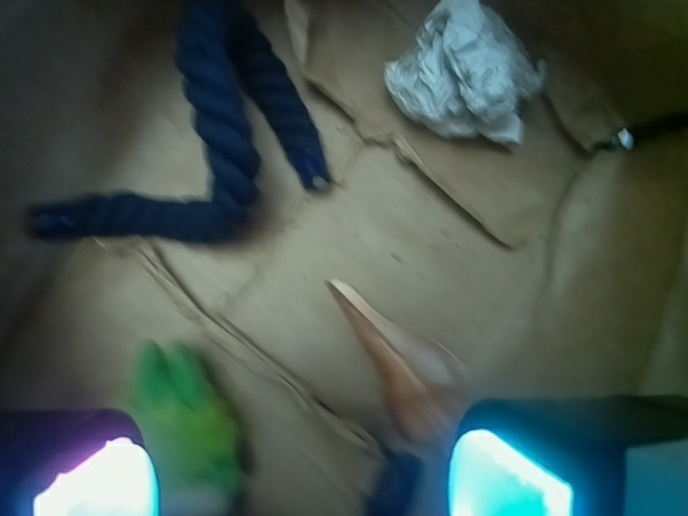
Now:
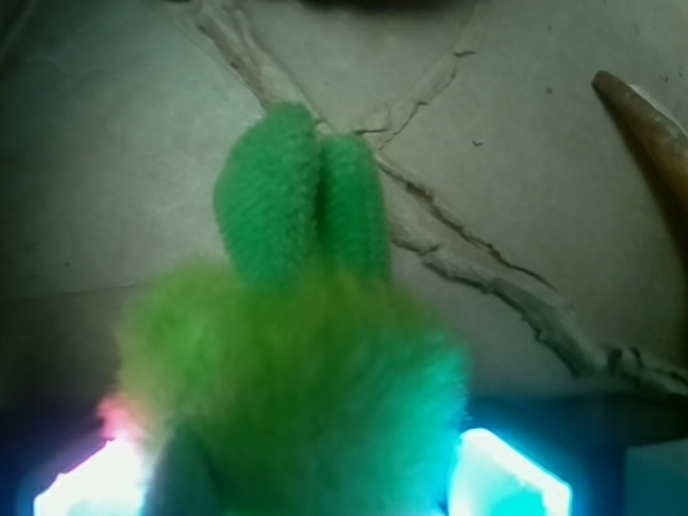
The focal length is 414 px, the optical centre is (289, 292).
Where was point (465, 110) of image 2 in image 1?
[264, 296]
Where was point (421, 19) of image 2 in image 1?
[244, 254]
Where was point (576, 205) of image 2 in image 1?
[314, 335]
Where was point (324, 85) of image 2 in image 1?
[201, 288]
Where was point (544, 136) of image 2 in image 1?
[299, 306]
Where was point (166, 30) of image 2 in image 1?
[128, 268]
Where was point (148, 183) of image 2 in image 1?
[123, 336]
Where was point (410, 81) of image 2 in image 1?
[239, 284]
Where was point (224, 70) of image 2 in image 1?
[156, 285]
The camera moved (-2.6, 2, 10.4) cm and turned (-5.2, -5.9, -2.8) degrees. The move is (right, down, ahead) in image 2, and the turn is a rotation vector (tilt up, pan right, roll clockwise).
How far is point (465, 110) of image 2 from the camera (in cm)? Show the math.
Match in image 1: (264, 296)
Lens distortion: small
Corrected for the turn = (264, 296) rotated by (5.2, 5.9, 2.8) degrees = (307, 258)
Disparity in x = 307 - 465 = -158 px
Pixels from centre = 307 - 289 = 18 px
Depth = (focal length × move right - pixels from centre × move ahead) / disparity = (414 × (-2.6) - 18 × 10.4) / (-158) = (-1076.4 - 187.2) / (-158) = -1263.6 / (-158) = 8.0 cm
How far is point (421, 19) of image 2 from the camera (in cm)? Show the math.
Match in image 1: (244, 254)
Lens distortion: too large to triangulate
Depth by eye ≈ 7.8 cm
